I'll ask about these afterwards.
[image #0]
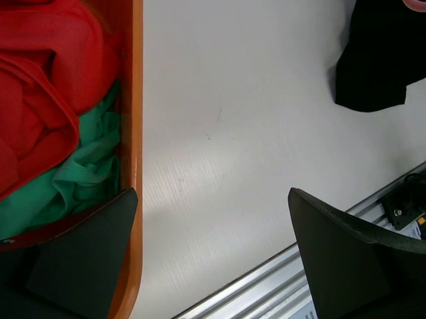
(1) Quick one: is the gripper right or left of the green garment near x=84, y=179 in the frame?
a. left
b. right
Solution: b. right
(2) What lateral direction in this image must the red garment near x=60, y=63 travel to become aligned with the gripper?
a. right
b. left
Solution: a. right
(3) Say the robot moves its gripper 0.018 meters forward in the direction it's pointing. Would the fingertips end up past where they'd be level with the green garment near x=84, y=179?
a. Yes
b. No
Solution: b. No
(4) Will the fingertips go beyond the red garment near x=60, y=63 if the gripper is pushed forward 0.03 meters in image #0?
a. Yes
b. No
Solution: b. No
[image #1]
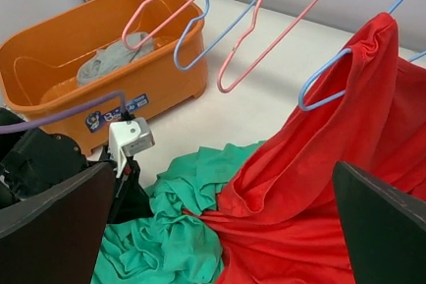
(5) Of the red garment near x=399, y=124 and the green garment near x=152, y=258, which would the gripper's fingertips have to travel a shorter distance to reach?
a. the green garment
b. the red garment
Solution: b. the red garment
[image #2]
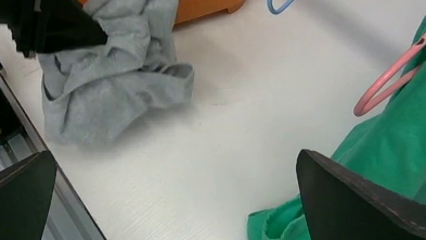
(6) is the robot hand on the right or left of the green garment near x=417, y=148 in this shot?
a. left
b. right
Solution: a. left
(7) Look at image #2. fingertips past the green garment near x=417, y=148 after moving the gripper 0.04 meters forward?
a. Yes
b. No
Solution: b. No
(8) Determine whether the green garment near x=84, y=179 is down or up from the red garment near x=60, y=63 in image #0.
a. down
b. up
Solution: a. down
